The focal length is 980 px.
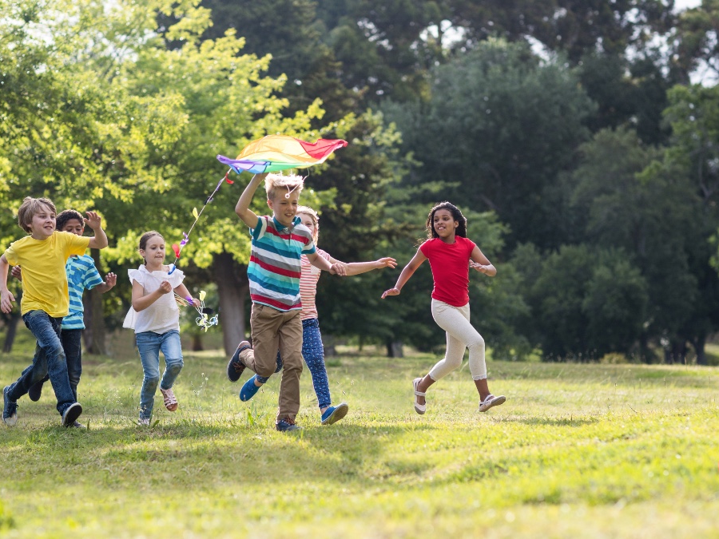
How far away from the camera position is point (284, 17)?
127ft

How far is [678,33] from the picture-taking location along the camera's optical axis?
48180 millimetres

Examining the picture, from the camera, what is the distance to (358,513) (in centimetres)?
535

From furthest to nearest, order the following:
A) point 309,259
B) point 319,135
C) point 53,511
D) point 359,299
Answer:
point 359,299 → point 319,135 → point 309,259 → point 53,511

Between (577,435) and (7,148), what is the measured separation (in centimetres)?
1685

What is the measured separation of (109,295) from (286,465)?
3084cm

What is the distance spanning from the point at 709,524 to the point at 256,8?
3587 cm

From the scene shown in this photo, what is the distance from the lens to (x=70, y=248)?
954cm

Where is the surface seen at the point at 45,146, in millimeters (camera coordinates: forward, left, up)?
(19019, 6074, 2377)

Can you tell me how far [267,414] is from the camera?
968cm

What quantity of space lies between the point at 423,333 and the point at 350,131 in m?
9.03

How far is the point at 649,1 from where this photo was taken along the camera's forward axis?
51.7 m

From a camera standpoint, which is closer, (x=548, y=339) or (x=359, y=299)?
(x=359, y=299)

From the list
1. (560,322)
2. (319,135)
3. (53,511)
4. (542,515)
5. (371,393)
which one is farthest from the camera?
(560,322)

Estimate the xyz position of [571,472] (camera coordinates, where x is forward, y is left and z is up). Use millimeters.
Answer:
(5866, -1271, -1216)

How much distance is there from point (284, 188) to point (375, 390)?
6.61 meters

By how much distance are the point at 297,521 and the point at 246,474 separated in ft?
5.59

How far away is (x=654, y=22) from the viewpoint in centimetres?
5218

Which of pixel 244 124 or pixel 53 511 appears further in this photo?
pixel 244 124

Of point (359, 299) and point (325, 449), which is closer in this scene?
point (325, 449)

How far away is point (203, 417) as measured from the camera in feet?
33.6

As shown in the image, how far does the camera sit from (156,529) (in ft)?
16.7

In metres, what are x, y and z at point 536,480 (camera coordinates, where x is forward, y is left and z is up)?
(5.70, -1.03, -1.23)
